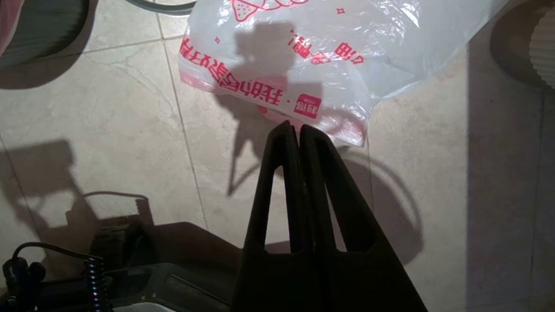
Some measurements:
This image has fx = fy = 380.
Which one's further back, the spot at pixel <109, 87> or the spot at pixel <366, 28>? the spot at pixel <109, 87>
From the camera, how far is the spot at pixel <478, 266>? 747mm
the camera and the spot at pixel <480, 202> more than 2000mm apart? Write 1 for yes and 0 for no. 0
